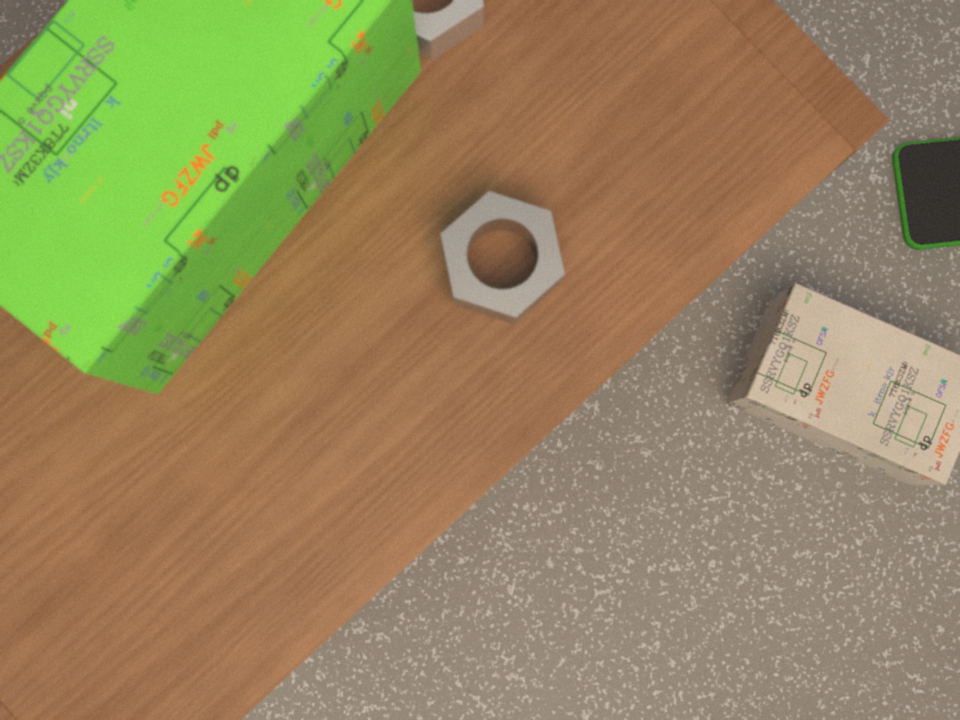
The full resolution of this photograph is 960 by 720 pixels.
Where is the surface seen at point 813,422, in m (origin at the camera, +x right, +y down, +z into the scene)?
(0.194, 0.036, 0.748)

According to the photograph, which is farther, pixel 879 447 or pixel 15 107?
pixel 879 447

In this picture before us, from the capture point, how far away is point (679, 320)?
2.685 ft

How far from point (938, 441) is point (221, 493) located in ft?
1.663

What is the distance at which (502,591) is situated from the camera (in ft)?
2.629

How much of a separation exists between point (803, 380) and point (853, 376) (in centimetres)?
2.9

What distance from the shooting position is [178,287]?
1.058 ft

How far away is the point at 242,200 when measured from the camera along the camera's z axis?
0.320 m

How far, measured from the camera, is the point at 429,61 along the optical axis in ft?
1.267

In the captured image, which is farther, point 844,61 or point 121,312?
point 844,61

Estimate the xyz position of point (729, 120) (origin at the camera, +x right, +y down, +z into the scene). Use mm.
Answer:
(75, -72, 385)

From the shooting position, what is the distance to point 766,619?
0.800 m

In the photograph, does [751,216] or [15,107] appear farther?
[751,216]

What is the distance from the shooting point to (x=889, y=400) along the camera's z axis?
2.459ft

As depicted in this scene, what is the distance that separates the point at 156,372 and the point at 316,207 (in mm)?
68

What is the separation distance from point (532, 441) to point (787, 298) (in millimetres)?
423

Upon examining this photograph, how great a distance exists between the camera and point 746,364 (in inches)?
31.50
